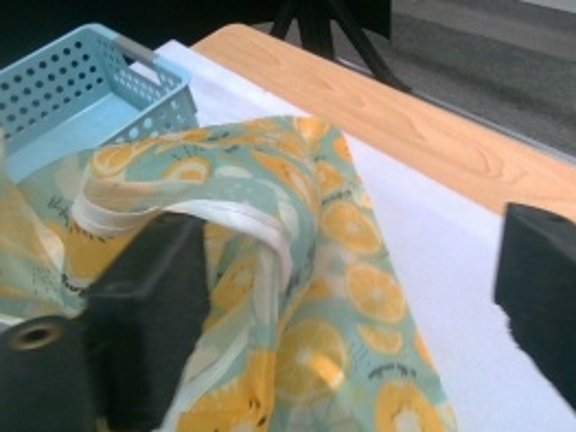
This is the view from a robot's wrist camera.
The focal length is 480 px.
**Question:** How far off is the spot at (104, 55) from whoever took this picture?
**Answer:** 548 mm

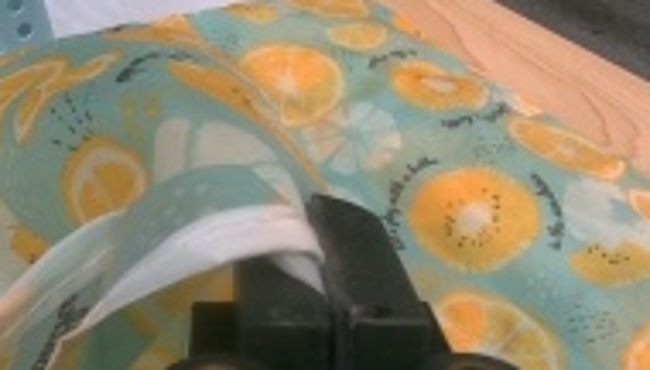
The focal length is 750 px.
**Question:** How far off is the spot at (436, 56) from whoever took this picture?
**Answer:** 382 mm

